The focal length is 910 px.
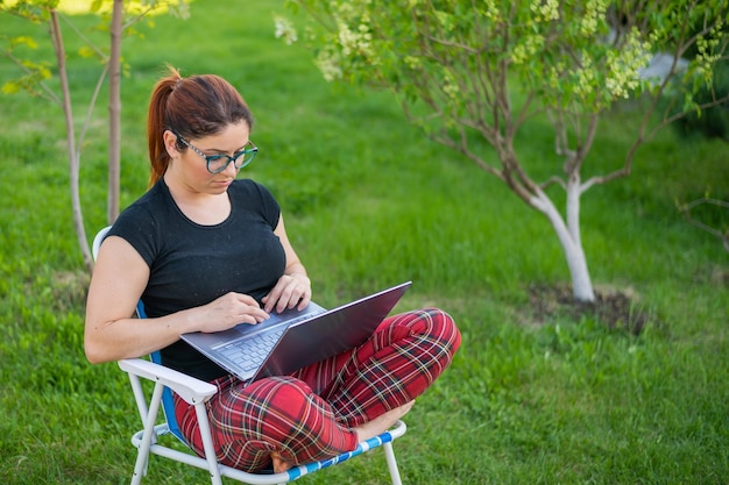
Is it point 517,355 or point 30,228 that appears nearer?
point 517,355

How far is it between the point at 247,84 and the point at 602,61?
17.7 feet

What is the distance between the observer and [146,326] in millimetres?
2674

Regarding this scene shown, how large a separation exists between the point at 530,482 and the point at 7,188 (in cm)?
419

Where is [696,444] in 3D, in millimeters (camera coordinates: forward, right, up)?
(3646, 1332, -812)

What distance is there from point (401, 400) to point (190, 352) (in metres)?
0.68

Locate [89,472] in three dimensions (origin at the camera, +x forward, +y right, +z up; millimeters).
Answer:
(3338, -1010, -846)

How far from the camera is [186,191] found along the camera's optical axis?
289 cm

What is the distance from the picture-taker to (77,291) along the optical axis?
15.5 ft

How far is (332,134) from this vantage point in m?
7.89

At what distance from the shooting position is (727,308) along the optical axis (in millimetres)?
4938

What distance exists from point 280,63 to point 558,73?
19.5 ft

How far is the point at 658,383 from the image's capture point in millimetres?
4129

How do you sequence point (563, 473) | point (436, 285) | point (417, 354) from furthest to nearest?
point (436, 285)
point (563, 473)
point (417, 354)

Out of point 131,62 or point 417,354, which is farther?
point 131,62

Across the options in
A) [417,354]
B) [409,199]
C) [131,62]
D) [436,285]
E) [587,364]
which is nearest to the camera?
[417,354]

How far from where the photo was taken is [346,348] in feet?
9.76

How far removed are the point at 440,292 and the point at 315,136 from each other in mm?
3045

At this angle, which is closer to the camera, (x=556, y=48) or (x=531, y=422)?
(x=531, y=422)

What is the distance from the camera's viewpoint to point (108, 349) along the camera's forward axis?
2.63 metres

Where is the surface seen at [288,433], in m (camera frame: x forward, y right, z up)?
(2.48, -0.21, -0.52)

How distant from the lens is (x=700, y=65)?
4.61m

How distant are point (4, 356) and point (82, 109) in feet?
13.9
